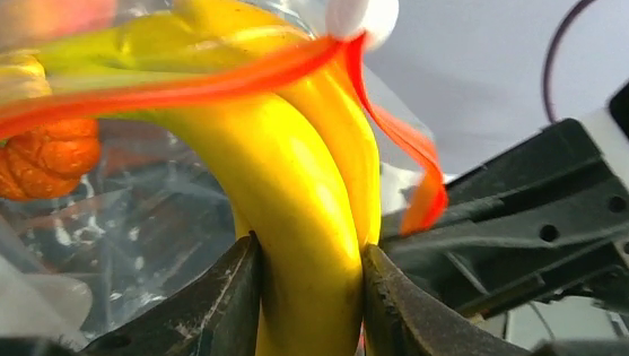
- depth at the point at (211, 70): 11.3 cm
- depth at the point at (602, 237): 20.9 cm
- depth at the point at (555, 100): 71.4 cm
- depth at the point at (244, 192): 11.4 cm
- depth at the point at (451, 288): 22.4 cm
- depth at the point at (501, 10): 69.0 cm
